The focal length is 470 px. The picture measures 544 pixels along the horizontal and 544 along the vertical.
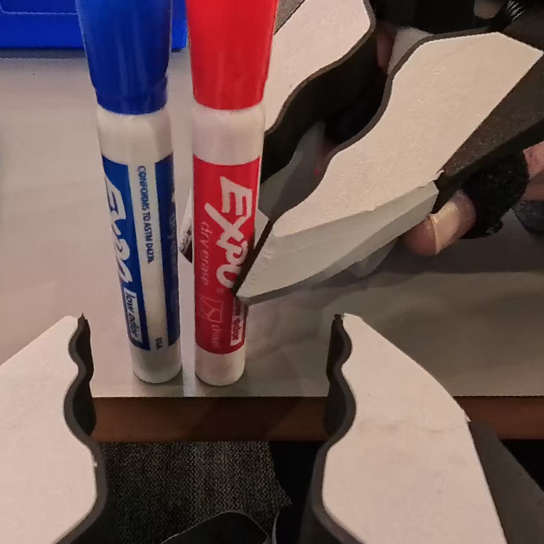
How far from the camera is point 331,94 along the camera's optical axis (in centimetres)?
15.6

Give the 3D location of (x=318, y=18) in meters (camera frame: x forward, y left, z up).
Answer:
(0.157, -0.011, 0.072)

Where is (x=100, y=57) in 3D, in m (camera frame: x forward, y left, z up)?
(0.093, 0.033, 0.039)

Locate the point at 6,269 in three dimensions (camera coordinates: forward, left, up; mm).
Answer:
(193, 117, 0)

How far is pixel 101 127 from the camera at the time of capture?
0.104m

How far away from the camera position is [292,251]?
12.7cm

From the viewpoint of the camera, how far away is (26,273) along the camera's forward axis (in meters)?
0.193

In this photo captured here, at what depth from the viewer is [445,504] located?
70mm

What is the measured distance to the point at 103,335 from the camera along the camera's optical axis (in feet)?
0.566

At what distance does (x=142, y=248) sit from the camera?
0.398 feet

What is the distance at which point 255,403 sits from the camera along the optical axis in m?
0.162

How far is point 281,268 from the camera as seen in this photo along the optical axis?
128 mm
